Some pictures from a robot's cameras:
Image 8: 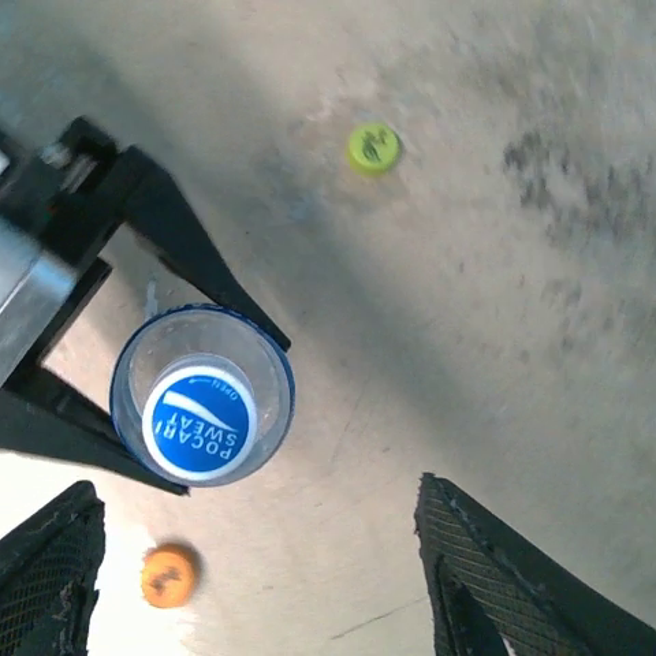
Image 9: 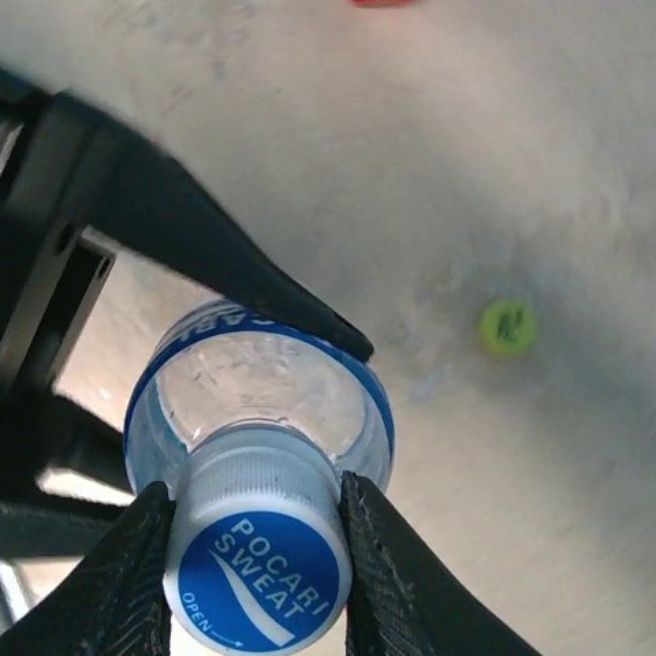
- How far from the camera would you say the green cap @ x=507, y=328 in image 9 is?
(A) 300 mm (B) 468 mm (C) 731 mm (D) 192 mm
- A
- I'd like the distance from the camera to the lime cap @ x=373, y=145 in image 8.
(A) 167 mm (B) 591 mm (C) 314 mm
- C
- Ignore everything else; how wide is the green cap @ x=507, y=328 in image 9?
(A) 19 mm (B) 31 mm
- B
